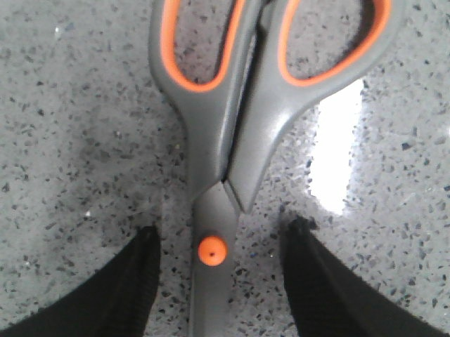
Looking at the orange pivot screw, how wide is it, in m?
0.010 metres
